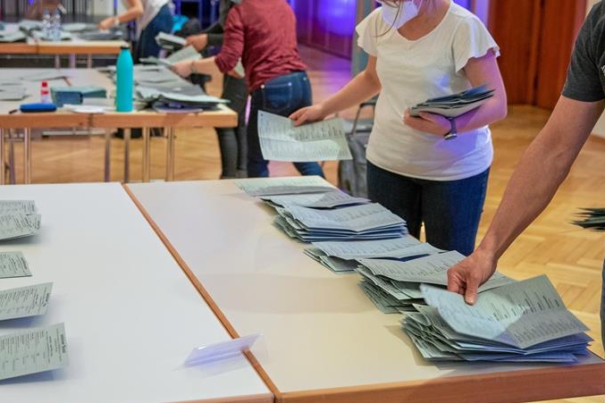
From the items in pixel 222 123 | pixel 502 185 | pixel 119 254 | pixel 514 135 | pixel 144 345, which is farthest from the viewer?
pixel 514 135

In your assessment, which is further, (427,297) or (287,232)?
(287,232)

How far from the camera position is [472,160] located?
8.95 feet

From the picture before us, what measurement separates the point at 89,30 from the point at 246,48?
2.84 m

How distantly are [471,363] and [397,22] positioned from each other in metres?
1.30

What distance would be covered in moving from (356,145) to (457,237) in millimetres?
1944

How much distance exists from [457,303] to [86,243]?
945 millimetres

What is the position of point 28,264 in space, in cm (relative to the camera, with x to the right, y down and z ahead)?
(-60, 14, 204)

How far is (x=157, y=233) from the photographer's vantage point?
2329mm

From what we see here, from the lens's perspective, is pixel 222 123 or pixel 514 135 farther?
pixel 514 135

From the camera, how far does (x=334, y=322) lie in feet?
5.84

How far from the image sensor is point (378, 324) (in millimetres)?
1776

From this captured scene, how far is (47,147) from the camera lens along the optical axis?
668cm

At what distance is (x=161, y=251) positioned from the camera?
7.17ft

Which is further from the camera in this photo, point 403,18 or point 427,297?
point 403,18

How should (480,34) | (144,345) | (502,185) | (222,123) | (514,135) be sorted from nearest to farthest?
1. (144,345)
2. (480,34)
3. (222,123)
4. (502,185)
5. (514,135)

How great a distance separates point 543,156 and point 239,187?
105cm

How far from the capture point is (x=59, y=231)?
2309mm

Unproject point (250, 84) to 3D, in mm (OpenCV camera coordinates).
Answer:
(-247, -557, 4475)

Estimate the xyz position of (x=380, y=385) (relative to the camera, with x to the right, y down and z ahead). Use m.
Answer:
(0.12, 0.29, 1.53)

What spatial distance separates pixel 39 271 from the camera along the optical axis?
2017 millimetres

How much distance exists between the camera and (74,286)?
1932mm

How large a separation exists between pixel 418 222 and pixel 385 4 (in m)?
0.68
